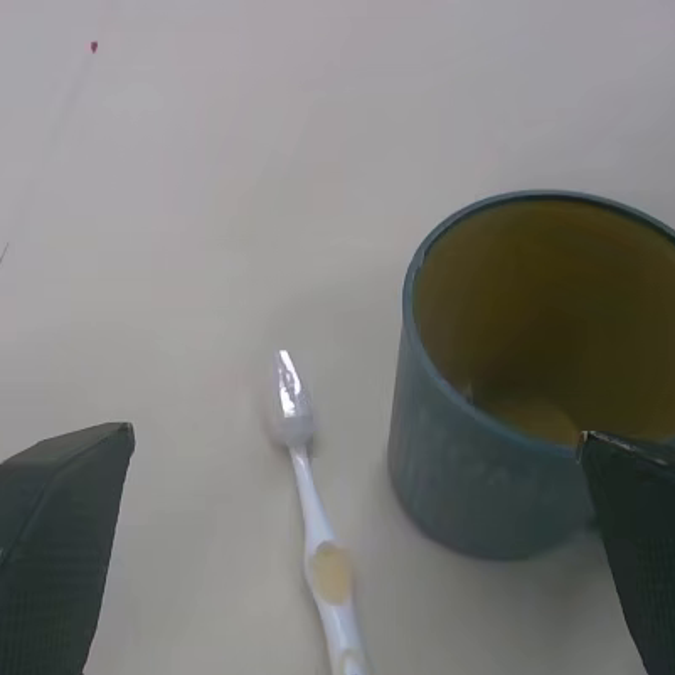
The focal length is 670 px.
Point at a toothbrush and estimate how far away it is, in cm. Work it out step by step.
Pixel: (330, 571)
Opposite edges: (311, 586), (351, 577)
Size in pixels = √((351 - 311)² + (586 - 577)²) = 41 px
Real size ≈ 1.4 cm
Distance from the camera = focal length · real size / size in pixels = 670 · 1.4 / 41 = 22.9 cm
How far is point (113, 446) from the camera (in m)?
0.092
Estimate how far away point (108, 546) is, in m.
0.088
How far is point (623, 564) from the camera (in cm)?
9.0
